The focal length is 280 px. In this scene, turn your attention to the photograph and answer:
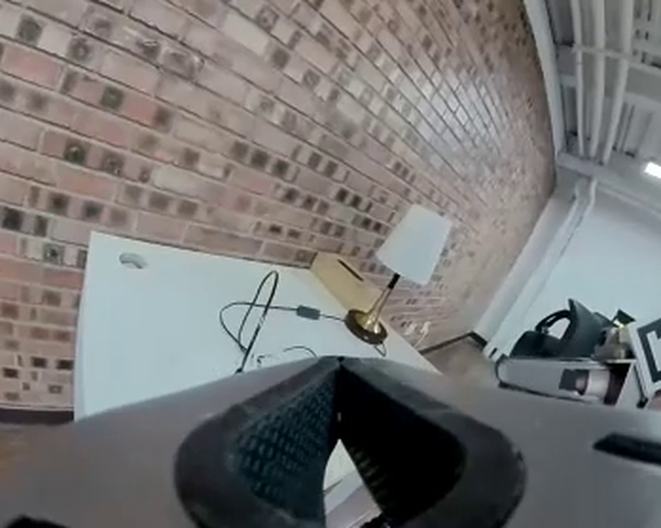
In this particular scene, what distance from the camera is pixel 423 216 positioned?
0.671m

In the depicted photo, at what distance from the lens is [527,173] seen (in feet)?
6.632

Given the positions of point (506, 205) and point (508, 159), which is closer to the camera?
point (508, 159)

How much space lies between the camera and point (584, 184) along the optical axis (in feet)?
8.269

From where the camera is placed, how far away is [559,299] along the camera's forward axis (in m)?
2.888

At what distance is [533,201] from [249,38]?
123.25 inches

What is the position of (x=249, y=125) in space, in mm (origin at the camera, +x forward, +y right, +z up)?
(608, -195, 323)

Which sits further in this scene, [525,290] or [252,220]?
[525,290]

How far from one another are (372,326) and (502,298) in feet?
11.384

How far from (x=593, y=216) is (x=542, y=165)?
122.1 cm

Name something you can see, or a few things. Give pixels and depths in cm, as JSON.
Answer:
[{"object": "lamp", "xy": [413, 248], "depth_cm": 67.8}]

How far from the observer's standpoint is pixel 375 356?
705 millimetres

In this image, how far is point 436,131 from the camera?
1.024m

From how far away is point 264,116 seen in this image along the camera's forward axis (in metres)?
0.615

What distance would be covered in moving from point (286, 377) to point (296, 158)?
0.723 metres

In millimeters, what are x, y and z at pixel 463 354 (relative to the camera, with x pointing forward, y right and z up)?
(3094, 1507, -1076)

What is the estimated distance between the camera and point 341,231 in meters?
1.013

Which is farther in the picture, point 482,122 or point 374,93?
point 482,122
